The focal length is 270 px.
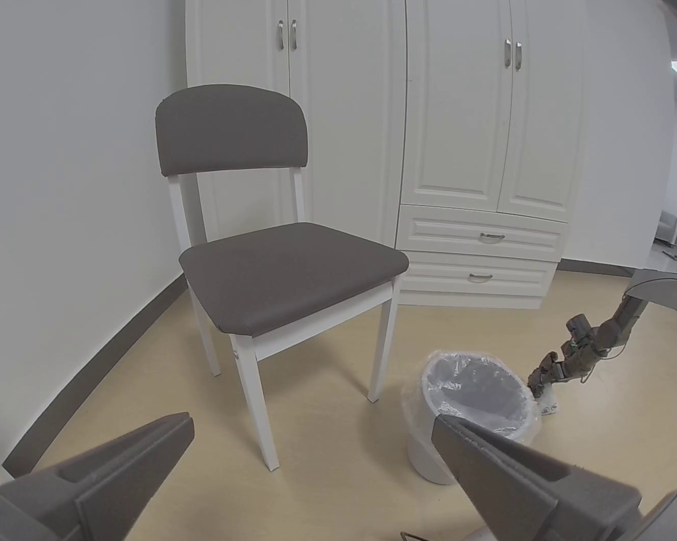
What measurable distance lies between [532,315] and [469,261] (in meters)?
0.465

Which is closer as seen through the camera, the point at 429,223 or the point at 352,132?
the point at 352,132

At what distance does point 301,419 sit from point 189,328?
0.623 metres

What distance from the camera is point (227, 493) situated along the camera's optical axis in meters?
0.430

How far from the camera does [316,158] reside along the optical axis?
92.4cm

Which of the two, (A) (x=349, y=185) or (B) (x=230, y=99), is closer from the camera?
(B) (x=230, y=99)

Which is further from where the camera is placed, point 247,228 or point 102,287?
point 247,228

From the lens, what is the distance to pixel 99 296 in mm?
673

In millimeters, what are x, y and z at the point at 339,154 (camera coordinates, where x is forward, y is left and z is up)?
(916, -7, 416)

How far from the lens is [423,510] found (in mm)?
426

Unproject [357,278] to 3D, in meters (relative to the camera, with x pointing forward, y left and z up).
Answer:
(0.432, -0.032, -0.013)

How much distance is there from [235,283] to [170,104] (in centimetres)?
42.2

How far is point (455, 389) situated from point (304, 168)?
84.6 cm

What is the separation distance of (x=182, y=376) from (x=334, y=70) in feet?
3.742

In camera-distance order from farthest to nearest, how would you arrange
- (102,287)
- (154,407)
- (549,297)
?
(549,297) → (102,287) → (154,407)

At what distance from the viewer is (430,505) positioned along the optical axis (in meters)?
0.435

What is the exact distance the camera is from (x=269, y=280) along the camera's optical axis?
408 millimetres

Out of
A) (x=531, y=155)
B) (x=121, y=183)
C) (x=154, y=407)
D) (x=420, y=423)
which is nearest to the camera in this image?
(x=420, y=423)

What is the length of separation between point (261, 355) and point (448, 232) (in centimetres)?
89.7

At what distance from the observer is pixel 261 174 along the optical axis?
942mm

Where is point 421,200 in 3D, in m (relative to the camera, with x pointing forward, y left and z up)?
(0.973, -0.313, 0.263)

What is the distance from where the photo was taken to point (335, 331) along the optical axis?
39.28 inches

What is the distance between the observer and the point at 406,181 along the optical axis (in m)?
0.948
